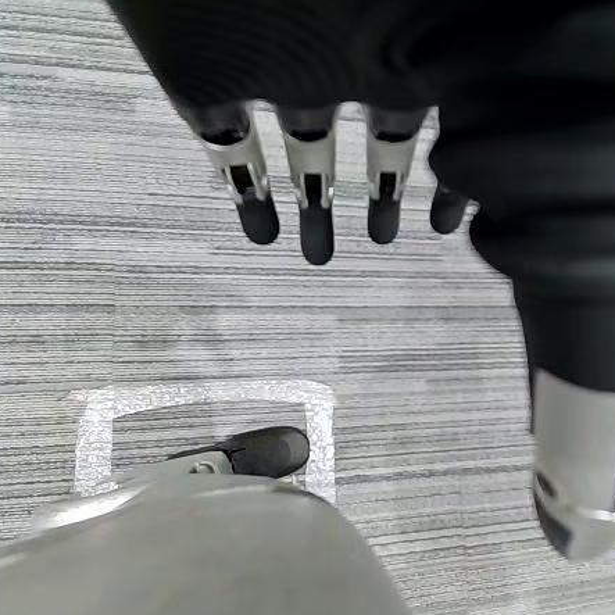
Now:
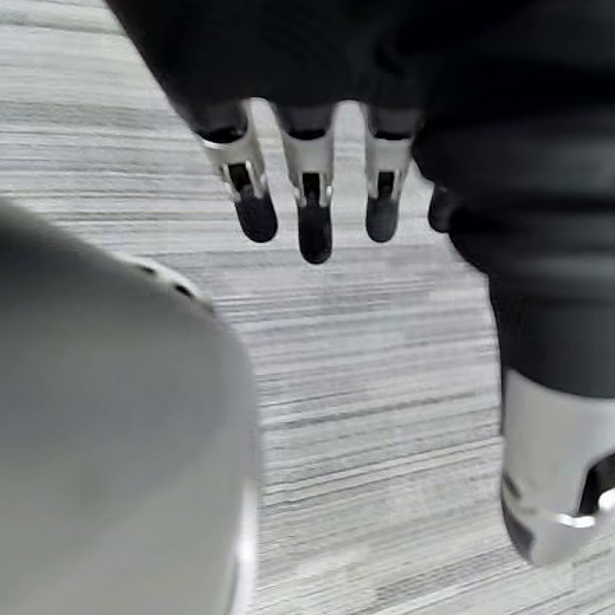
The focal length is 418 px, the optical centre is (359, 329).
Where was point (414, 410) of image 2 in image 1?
hidden
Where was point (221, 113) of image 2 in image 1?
on the gripper
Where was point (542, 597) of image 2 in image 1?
out of view
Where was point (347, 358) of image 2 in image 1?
[517, 409]
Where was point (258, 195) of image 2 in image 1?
on the gripper
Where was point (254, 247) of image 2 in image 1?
[438, 301]
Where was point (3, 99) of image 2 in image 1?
hidden
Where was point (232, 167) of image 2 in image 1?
on the gripper
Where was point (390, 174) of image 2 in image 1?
on the gripper
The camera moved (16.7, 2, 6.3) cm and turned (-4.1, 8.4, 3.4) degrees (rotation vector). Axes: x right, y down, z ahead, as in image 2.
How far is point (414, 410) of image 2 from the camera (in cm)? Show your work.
Same point in image 1: hidden, so can't triangulate
Depth ≈ 64.9 cm
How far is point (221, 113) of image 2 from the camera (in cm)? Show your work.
Same point in image 1: it moves with the camera, so can't triangulate
Depth ≈ 10.0 cm
